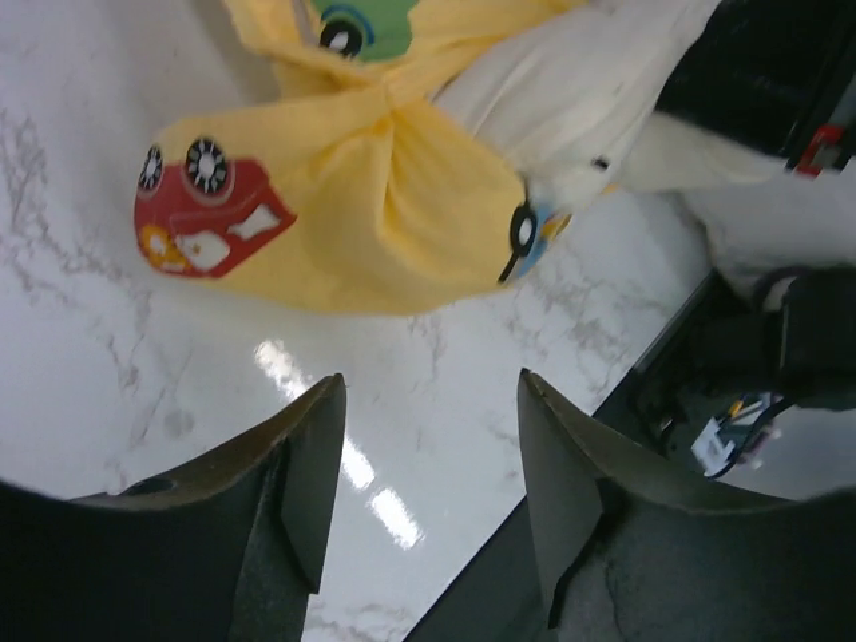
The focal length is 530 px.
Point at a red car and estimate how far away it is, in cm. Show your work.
Location: (206, 213)
Opposite edges: (156, 146), (241, 262)
Size in pixels = sqrt((241 - 156)**2 + (262 - 146)**2) = 144 px
Actual size ~ 5.2 cm
Distance from the camera = focal length * actual size / size in pixels = 530 * 5.2 / 144 = 19.1 cm
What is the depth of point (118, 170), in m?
0.248
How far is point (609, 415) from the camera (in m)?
0.385
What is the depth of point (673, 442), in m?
0.404
